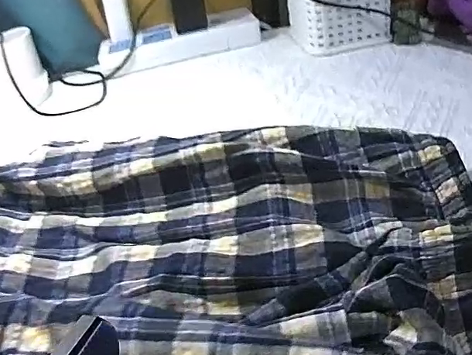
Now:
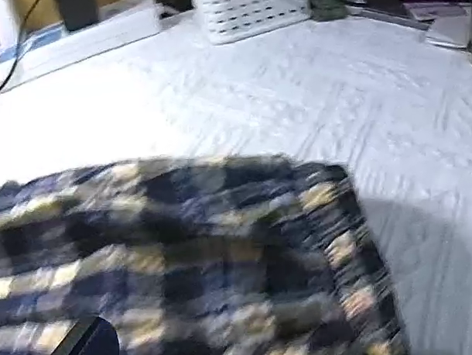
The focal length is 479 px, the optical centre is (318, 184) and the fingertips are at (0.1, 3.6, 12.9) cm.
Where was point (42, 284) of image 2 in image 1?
[202, 212]
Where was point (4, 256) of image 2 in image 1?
[158, 193]
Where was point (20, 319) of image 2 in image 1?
[185, 236]
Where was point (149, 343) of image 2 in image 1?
[313, 245]
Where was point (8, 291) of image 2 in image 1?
[165, 218]
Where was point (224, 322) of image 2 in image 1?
[367, 234]
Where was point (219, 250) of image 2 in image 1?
[357, 189]
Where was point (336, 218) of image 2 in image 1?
[444, 168]
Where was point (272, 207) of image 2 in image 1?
[397, 160]
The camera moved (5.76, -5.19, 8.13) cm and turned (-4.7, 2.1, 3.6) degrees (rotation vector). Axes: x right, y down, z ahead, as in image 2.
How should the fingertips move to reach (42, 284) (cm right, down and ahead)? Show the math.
In image 1: (202, 212)
Lens distortion: too large to triangulate
Estimated depth ≈ 20.6 cm
Right of the camera ≈ -13.8 cm
Down from the camera ≈ 5.0 cm
Offset = (right, down, depth) − fingertips = (-13.8, 5.0, 20.6) − (0.1, 3.6, 12.9) = (-13.9, 1.4, 7.7) cm
If I closed now, would that point be between the fingertips? no
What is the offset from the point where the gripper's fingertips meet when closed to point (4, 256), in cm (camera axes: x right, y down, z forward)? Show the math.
In image 1: (158, 193)
Lens distortion: too large to triangulate
Estimated depth ≈ 21.7 cm
Right of the camera ≈ -17.1 cm
Down from the camera ≈ 3.9 cm
Offset = (right, down, depth) − fingertips = (-17.1, 3.9, 21.7) − (0.1, 3.6, 12.9) = (-17.2, 0.3, 8.8) cm
If I closed now, would that point be between the fingertips? no
